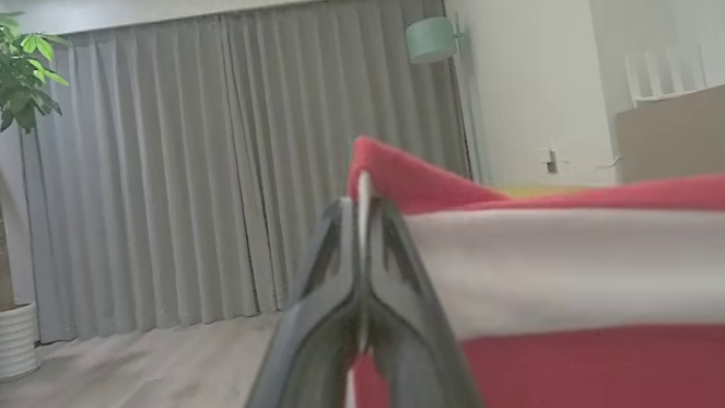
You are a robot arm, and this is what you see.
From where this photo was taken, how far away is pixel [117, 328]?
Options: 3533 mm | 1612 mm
3533 mm

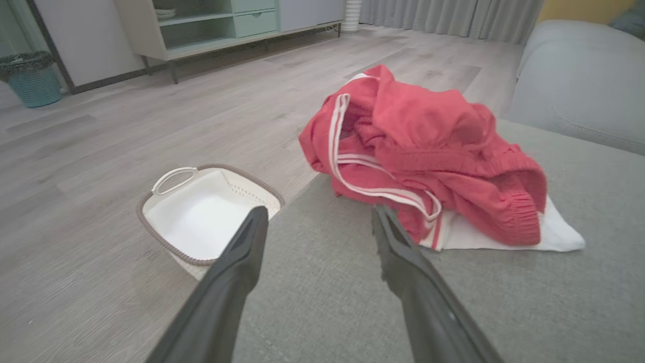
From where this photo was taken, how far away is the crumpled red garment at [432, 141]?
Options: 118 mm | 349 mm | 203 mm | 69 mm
203 mm

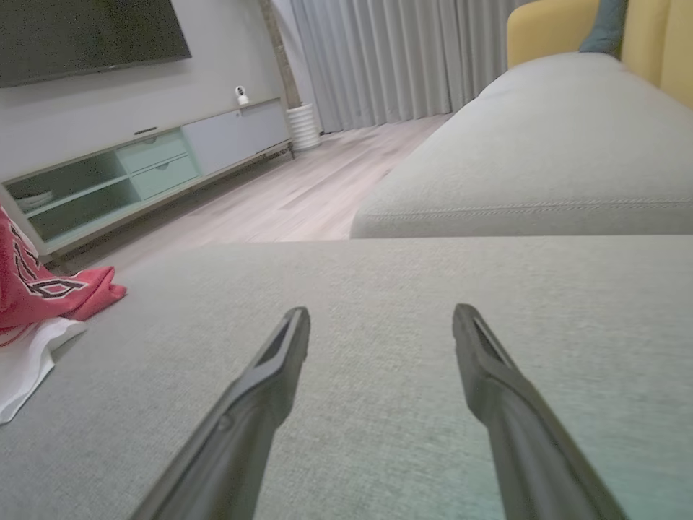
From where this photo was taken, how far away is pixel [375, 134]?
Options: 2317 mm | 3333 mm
3333 mm

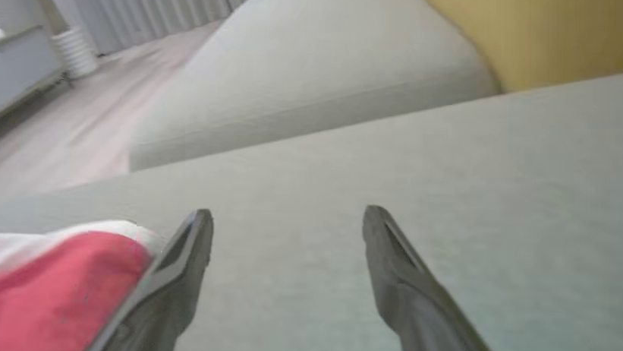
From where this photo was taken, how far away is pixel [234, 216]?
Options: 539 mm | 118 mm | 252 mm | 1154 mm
252 mm

